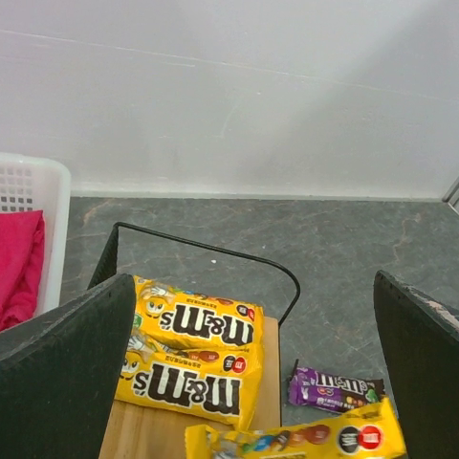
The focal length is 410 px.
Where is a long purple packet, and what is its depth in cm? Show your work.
Pixel: (331, 392)
Opposite edges: (331, 410), (339, 375)
Size in pixels = sqrt((339 - 331)^2 + (410 - 375)^2) = 36 px
Physical size: about 4.5 cm
Depth = focal length * physical size / size in pixels = 410 * 4.5 / 36 = 51.2 cm
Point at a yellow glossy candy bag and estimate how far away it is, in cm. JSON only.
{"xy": [360, 434], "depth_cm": 20.5}
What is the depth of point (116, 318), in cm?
12.7
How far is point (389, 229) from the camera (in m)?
0.844
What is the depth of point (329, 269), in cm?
70.9
